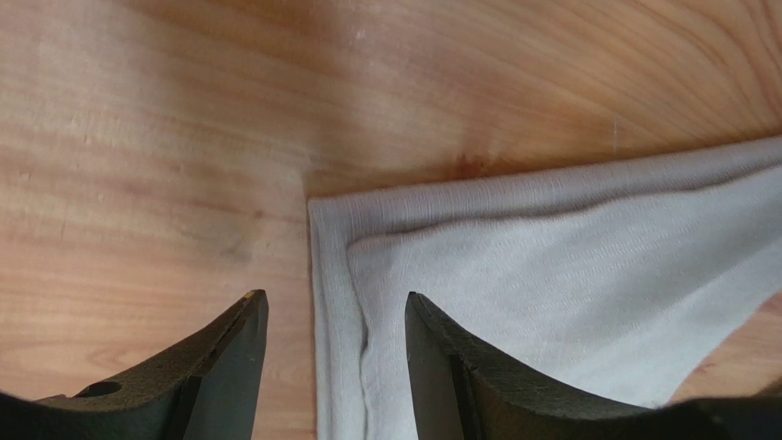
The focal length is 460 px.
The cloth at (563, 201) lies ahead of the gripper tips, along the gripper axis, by 4.1 centimeters.
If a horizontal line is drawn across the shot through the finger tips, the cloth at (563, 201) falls above it.
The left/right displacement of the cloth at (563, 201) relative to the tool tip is 8.4 centimeters to the right.
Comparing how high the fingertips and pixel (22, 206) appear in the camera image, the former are lower.
